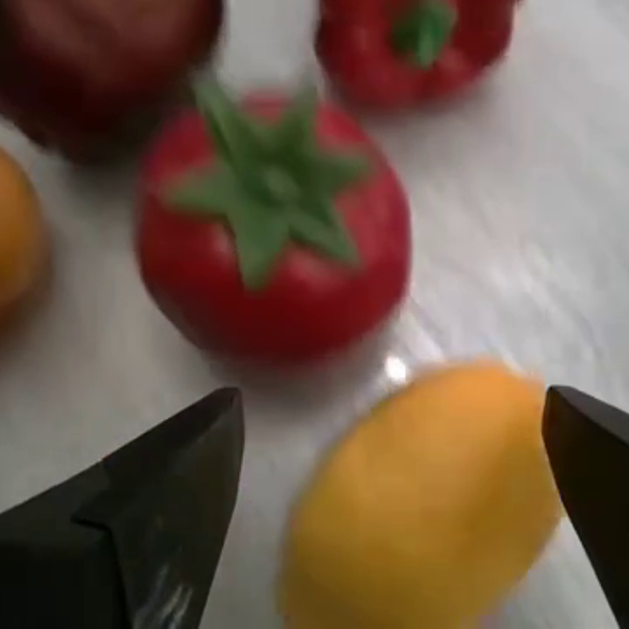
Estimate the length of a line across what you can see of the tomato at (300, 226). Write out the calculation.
True size ~ 5.8 cm
Opposite edges: (140, 215), (407, 234)
Size in the image = sqrt((407 - 140)**2 + (234 - 215)**2) = 268 px
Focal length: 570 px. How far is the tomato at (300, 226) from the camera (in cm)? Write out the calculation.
Depth = focal length * true size / size in the image = 570 * 5.8 / 268 = 12.3 cm
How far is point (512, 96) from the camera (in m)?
0.20
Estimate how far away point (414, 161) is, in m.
0.19
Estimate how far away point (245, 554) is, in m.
0.15
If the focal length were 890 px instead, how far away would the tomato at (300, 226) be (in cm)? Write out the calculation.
Depth = focal length * true size / size in the image = 890 * 5.8 / 268 = 19.3 cm
